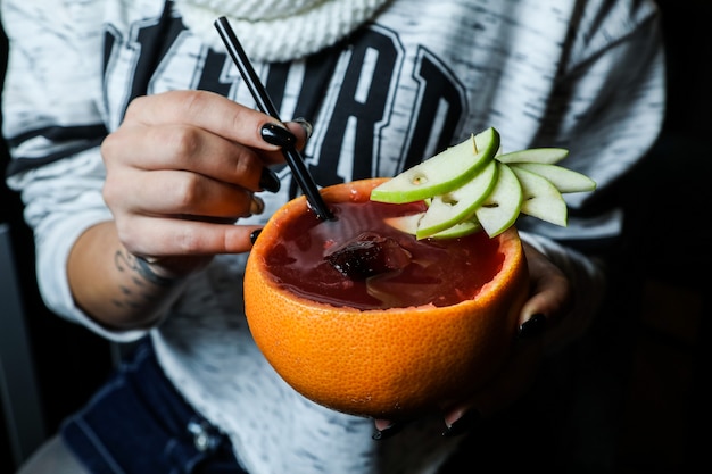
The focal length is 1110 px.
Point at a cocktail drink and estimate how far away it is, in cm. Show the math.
Position in the image: (383, 304)
Edge pixels: (245, 285), (518, 317)
Size in the image = sqrt((518 - 245)^2 + (317 - 285)^2) = 275 px
True size ≈ 12.9 cm
Depth = focal length * true size / size in the image = 1110 * 12.9 / 275 = 52.1 cm
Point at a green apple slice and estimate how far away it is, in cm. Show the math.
Position in the image: (440, 171)
Edge pixels: (374, 200), (498, 142)
Size in the image = sqrt((498 - 374)^2 + (200 - 142)^2) = 137 px
True size ≈ 6.5 cm
Depth = focal length * true size / size in the image = 1110 * 6.5 / 137 = 52.7 cm
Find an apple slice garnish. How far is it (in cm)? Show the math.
Position in the image: (482, 188)
Edge pixels: (373, 199), (594, 181)
Size in the image = sqrt((594 - 373)^2 + (199 - 181)^2) = 222 px
True size ≈ 10.5 cm
Depth = focal length * true size / size in the image = 1110 * 10.5 / 222 = 52.5 cm
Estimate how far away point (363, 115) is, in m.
0.715
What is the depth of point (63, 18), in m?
0.770
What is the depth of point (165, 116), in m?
0.593
